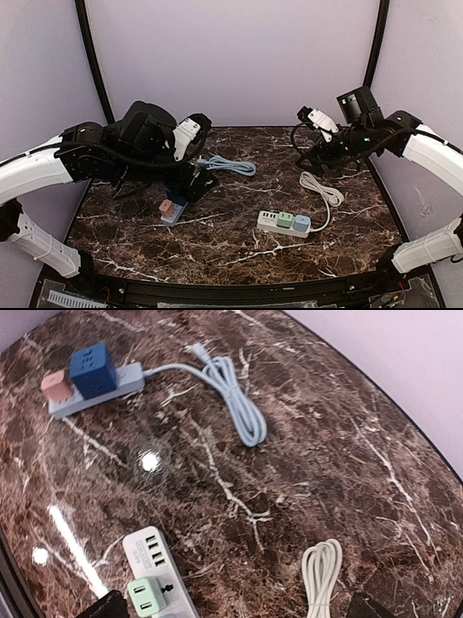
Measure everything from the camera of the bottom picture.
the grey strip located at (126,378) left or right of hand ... left
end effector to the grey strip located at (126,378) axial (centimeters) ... 34.9
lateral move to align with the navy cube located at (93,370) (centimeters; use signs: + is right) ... -20.6
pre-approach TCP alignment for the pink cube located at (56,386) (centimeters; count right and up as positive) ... -28.4, 7.4
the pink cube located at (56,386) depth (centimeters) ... 32.6
